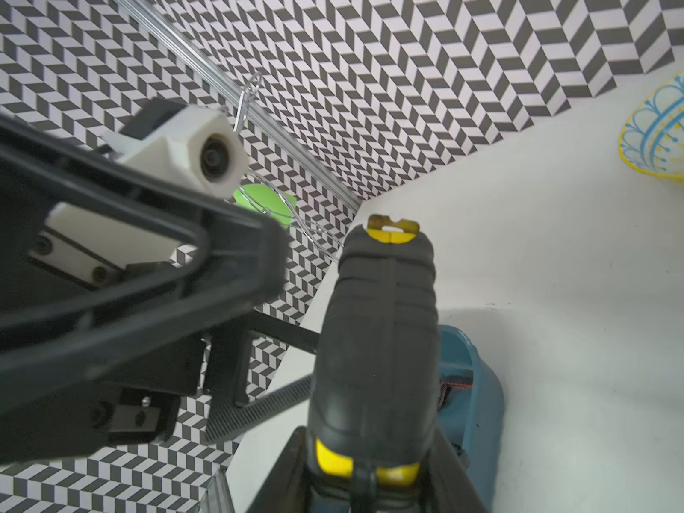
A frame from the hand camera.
(1) Depth check: which is nearer the camera, the point at x=506, y=187 or the point at x=417, y=448?
Solution: the point at x=417, y=448
(2) What distance is the point at x=151, y=50 from the camera at? Round it.
Solution: 59 centimetres
(3) The point at x=554, y=281 is how far from the camera? Round it.
Solution: 27 centimetres
(4) At what distance from the camera does the point at x=116, y=51 appear? Round it.
Solution: 56 centimetres
(5) Please report the distance between the lens and the point at x=291, y=48. Round it.
Solution: 51 centimetres
(6) Please tell me the depth of the point at x=271, y=40 as seen from the camera. Round it.
Solution: 51 centimetres
